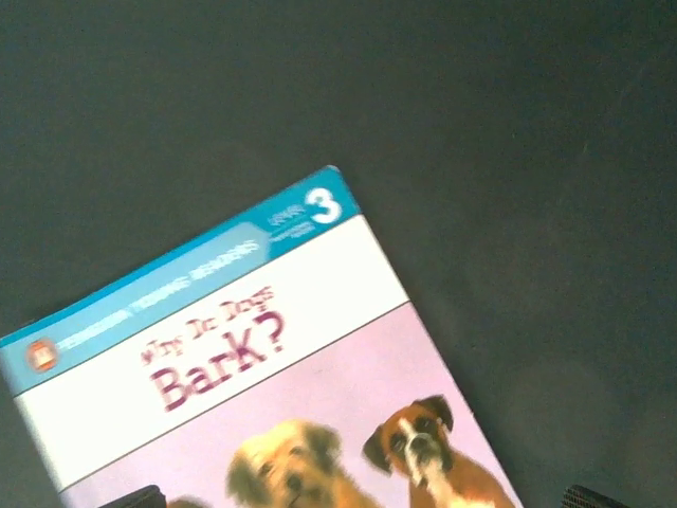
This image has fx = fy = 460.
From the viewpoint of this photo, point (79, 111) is 20 cm away.
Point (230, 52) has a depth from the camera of 20 cm.
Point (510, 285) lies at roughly 18 cm from the camera.
